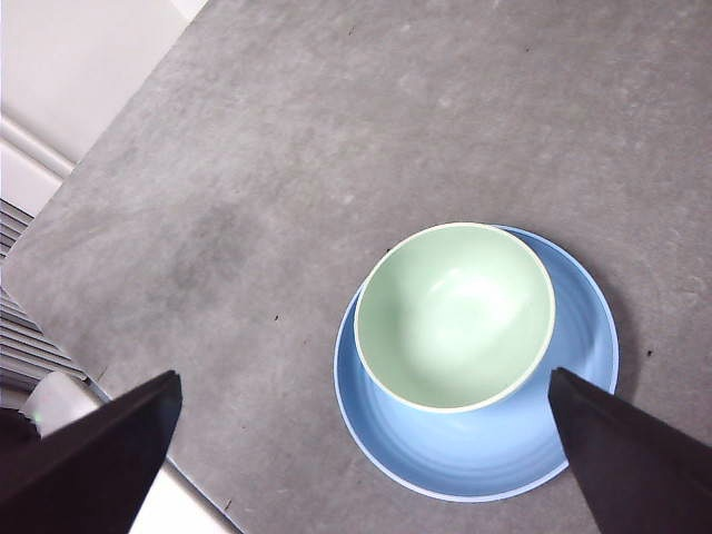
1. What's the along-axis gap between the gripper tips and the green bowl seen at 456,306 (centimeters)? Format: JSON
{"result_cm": 25.3}
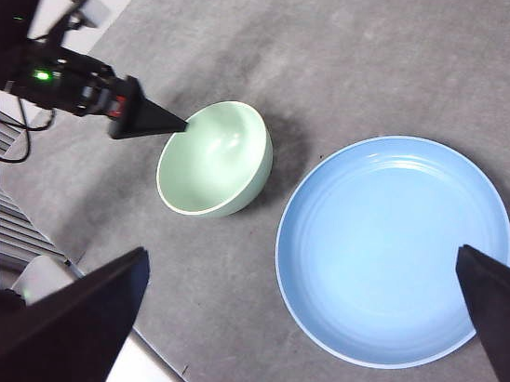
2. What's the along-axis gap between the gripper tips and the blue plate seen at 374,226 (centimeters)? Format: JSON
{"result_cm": 23.3}
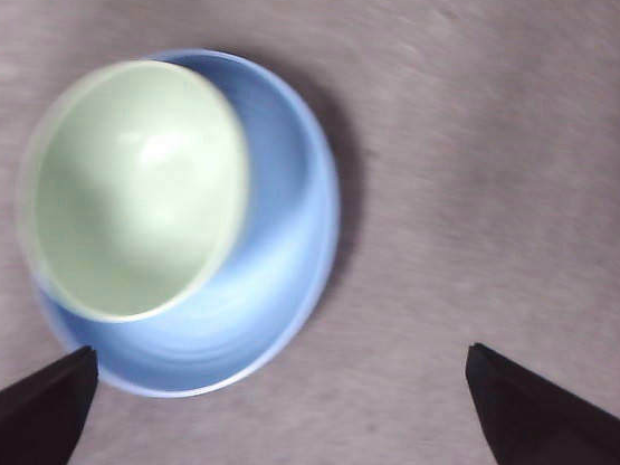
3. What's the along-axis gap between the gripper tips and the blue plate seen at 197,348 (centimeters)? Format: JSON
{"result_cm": 15.4}
